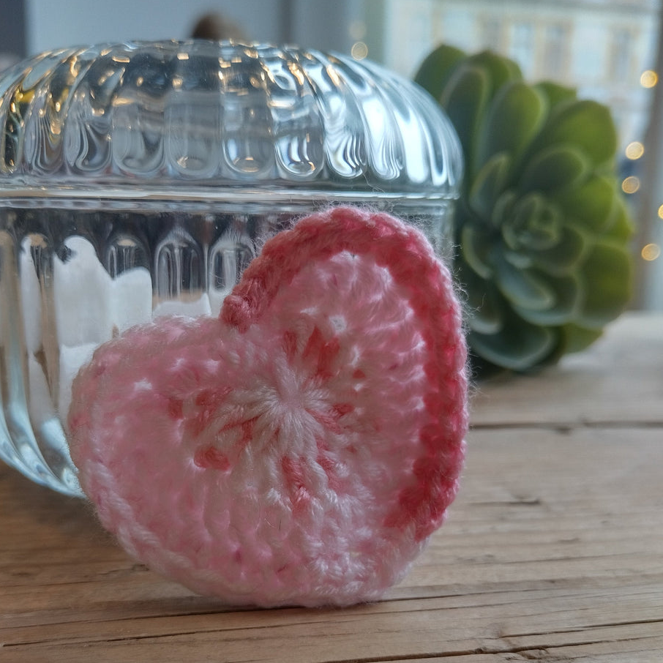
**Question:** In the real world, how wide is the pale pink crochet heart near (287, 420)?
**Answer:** 2.8 inches.

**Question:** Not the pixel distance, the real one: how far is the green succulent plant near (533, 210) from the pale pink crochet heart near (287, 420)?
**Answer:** 7.0 inches.

